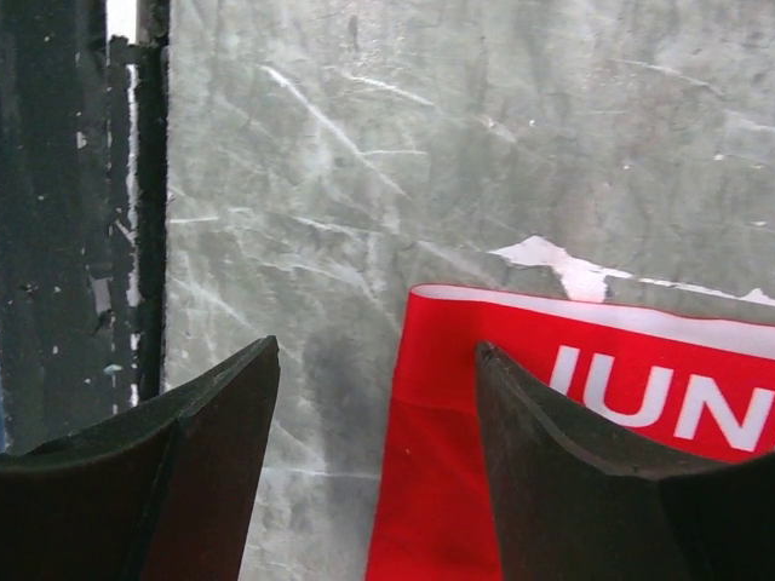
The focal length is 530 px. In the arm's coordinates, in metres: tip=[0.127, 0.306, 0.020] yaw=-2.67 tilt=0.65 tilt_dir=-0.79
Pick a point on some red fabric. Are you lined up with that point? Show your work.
Red fabric: pixel (434, 539)
Spot straight below the gripper: (382, 339)
Error right in the image ≈ 0.017 m
Error up in the image ≈ -0.067 m
Image right, in the arm's axes = (cos(yaw), sin(yaw)) = (cos(-2.67), sin(-2.67)) = (-0.891, -0.454)
Image up, in the arm's axes = (-sin(yaw), cos(yaw)) = (0.454, -0.891)
Move = error right × image right + error up × image up = 0.017 × (-0.891, -0.454) + (-0.067) × (0.454, -0.891) = (-0.046, 0.052) m
Target = tip + move = (0.127, 0.306) + (-0.046, 0.052) = (0.081, 0.358) m
Length of the move = √((-0.046)² + 0.052²) = 0.069 m
Lined up (within 0.02 m)? 0.069 ≥ 0.02, so no
